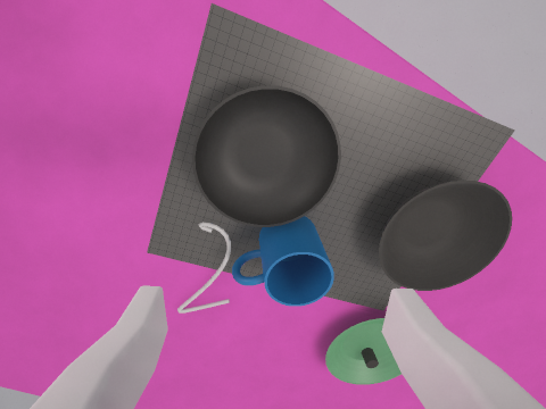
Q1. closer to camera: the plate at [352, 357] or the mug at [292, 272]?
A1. mug

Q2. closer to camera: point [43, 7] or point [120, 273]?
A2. point [43, 7]

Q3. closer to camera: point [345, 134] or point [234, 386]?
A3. point [345, 134]

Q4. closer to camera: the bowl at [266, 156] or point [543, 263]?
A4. bowl at [266, 156]

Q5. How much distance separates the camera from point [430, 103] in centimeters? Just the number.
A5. 35.9

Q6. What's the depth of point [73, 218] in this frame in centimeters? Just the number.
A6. 37.5

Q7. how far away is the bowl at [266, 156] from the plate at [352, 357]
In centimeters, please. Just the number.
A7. 37.9

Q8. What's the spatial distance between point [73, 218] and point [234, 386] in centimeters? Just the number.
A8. 38.9

